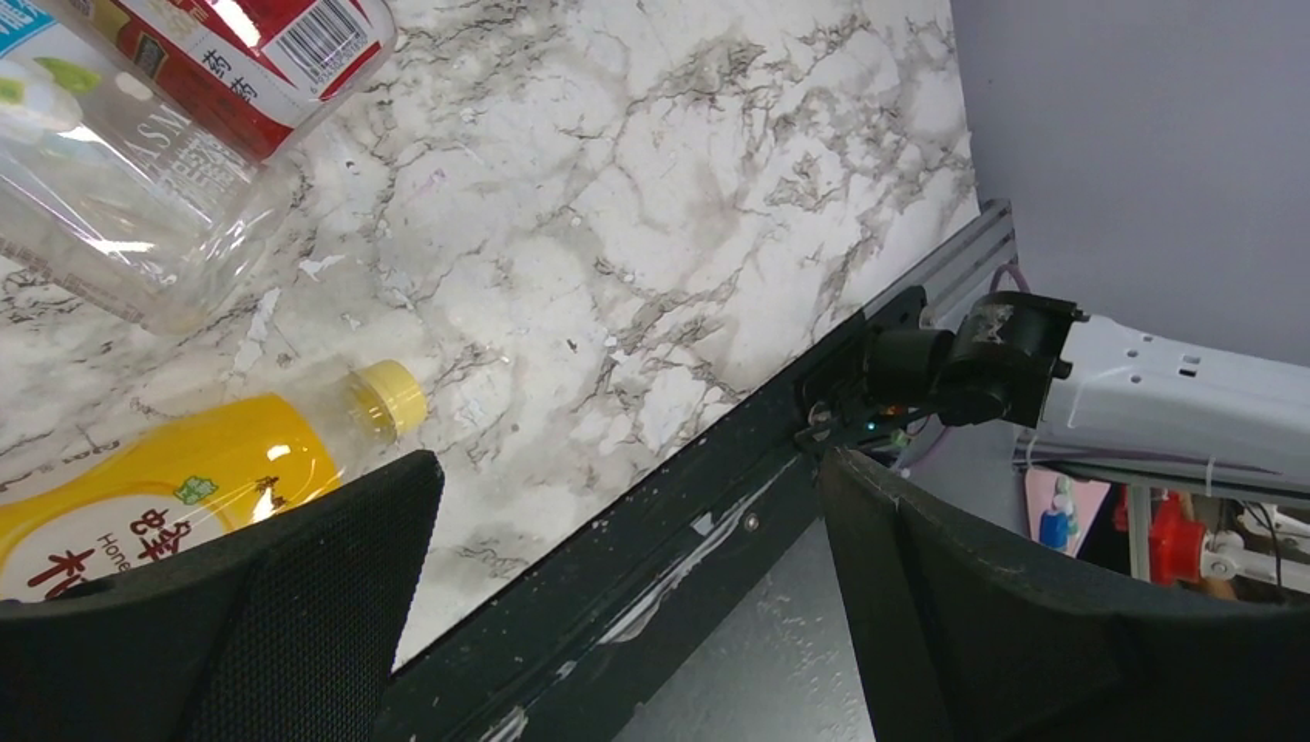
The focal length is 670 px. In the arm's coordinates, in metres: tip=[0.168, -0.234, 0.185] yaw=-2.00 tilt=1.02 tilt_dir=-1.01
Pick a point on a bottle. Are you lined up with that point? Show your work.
Bottle: at (142, 212)
Spot straight below the gripper: (385, 406)
Gap right in the image: about -0.074 m
Gap up in the image: about 0.061 m
Image right, in the arm's axes = (cos(yaw), sin(yaw)) = (cos(-2.00), sin(-2.00)) = (-0.416, -0.909)
Image up, in the arm's axes = (-sin(yaw), cos(yaw)) = (0.909, -0.416)
Move = gap right * image right + gap up * image up = -0.074 * (-0.416, -0.909) + 0.061 * (0.909, -0.416) = (0.086, 0.042) m
Target = tip + move = (0.168, -0.234) + (0.086, 0.042) = (0.254, -0.192) m
Length of the move = sqrt(0.086^2 + 0.042^2) = 0.096 m
Lined up (within 0.02 m)? 0.096 >= 0.02, so no
